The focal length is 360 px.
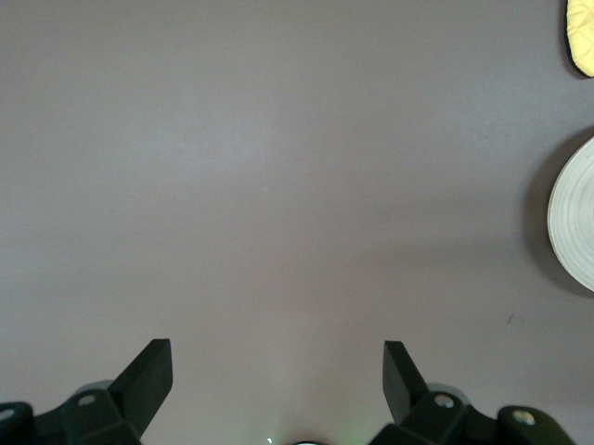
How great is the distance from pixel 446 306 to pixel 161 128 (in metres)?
0.601

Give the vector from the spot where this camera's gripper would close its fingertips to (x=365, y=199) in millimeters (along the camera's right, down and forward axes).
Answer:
(124, -109, 462)

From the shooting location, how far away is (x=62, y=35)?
2.041ft

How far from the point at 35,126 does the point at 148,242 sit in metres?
0.293

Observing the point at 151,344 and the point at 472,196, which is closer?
the point at 151,344

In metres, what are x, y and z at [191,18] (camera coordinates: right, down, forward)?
(-0.182, -0.351, 0.600)

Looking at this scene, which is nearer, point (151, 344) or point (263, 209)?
point (151, 344)

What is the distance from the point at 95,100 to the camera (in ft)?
2.088

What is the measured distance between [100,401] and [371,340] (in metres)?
0.618

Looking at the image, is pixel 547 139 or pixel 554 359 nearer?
pixel 547 139

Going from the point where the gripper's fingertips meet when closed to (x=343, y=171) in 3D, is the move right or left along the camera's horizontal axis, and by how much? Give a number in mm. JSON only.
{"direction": "right", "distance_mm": 86}

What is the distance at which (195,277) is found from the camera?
67.7cm

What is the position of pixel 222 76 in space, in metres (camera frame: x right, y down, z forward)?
(-0.133, -0.256, 0.611)

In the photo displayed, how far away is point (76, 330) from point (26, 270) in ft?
0.503

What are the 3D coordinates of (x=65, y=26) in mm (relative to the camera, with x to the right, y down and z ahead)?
(-407, -348, 619)

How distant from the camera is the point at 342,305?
66.2 cm

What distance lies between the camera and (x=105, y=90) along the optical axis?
63.2cm

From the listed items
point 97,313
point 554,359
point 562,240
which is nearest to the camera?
point 562,240

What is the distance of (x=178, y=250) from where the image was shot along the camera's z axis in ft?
2.199

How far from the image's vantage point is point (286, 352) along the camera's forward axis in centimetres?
68.7

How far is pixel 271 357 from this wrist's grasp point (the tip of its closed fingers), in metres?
0.562

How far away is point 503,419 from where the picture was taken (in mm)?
96

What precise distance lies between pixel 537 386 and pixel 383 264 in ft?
1.206

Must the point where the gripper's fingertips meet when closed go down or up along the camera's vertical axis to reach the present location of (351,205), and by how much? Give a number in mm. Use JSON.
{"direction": "up", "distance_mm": 99}

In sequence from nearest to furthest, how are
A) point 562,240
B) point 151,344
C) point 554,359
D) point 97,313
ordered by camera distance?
point 151,344 < point 562,240 < point 554,359 < point 97,313

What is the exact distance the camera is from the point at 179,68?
0.615 metres

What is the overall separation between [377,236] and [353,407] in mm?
341
